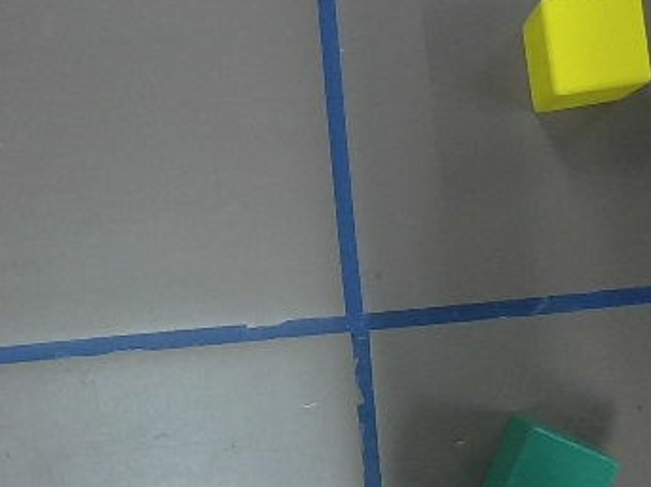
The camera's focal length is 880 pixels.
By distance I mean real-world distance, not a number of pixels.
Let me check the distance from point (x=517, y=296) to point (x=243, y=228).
Approx. 15.8 centimeters
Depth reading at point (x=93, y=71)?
Approx. 50.2 centimeters
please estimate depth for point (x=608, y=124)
Approx. 50.0 centimeters
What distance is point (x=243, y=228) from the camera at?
Approx. 49.8 centimeters
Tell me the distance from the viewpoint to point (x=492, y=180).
Approx. 49.9 centimeters
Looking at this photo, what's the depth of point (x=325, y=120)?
Approx. 50.0 centimeters
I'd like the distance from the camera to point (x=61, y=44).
Approx. 50.2 centimeters
